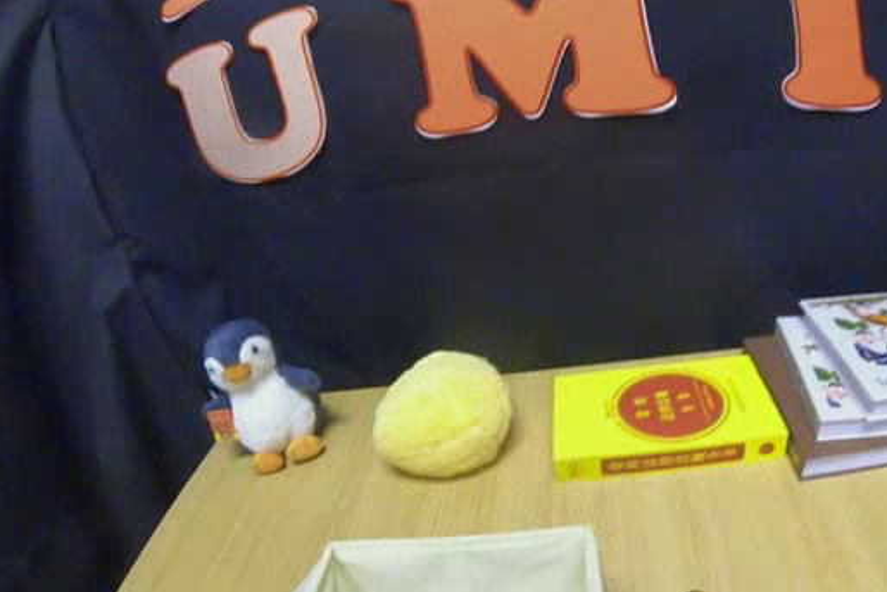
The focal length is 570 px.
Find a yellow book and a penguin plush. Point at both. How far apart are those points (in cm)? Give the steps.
Yellow book: pixel (670, 416), depth ≈ 65.9 cm
Penguin plush: pixel (259, 397), depth ≈ 71.3 cm
Gap in the image plane ≈ 53.7 cm
Depth gap = 71.3 - 65.9 = 5.4 cm
Distance = sqrt(gap in the image plane^2 + depth gap^2) = sqrt(53.7^2 + 5.4^2) = 54.0 cm
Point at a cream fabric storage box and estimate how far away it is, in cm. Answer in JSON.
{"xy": [458, 561], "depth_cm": 37.5}
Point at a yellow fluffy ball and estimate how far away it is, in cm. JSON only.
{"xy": [442, 416], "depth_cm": 63.5}
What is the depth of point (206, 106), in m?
0.749
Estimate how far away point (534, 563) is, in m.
0.370
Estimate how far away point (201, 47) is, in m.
0.677
